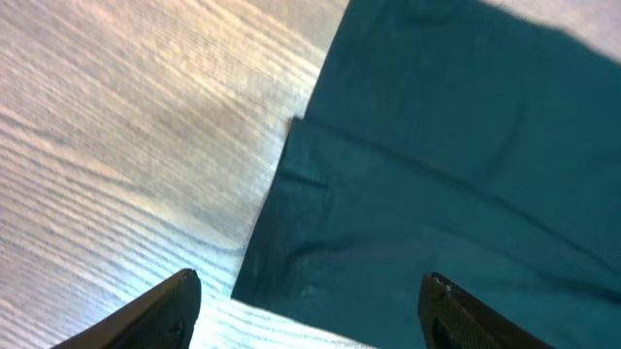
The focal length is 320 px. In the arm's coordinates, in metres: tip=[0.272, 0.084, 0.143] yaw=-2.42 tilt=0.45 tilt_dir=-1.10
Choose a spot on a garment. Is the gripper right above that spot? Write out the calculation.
Garment: pixel (449, 171)
Going straight down, the gripper lands at: (286, 214)
Offset right in the image ≈ 0.135 m
Offset up in the image ≈ 0.036 m
Image right, in the arm's axes = (cos(yaw), sin(yaw)) = (cos(-2.42), sin(-2.42)) = (-0.751, -0.661)
Image up, in the arm's axes = (-sin(yaw), cos(yaw)) = (0.661, -0.751)
Move = offset right × image right + offset up × image up = 0.135 × (-0.751, -0.661) + 0.036 × (0.661, -0.751) = (-0.078, -0.116) m
New position = tip + move = (0.272, 0.084) + (-0.078, -0.116) = (0.194, -0.032) m
Distance to move = √((-0.078)² + (-0.116)²) = 0.140 m
Lined up (within 0.02 m)? 0.140 ≥ 0.02, so no
